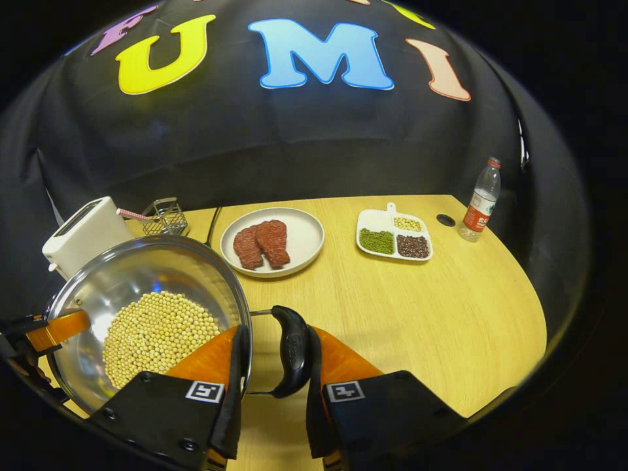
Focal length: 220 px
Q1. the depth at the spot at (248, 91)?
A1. 38.9 centimeters.

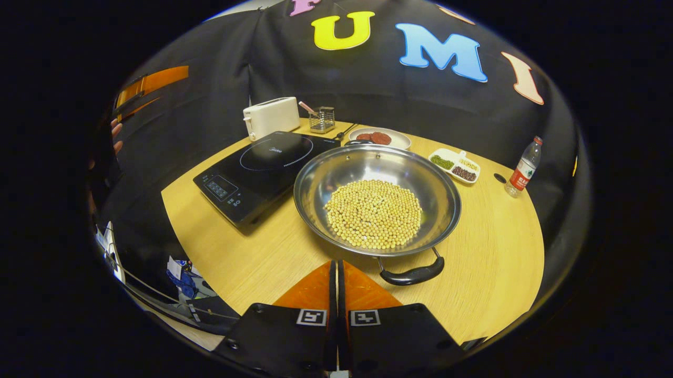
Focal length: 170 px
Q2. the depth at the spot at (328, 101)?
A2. 72.2 centimeters.

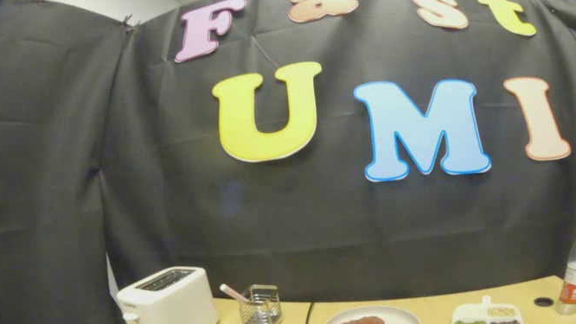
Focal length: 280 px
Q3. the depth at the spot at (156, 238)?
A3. 87.6 centimeters.

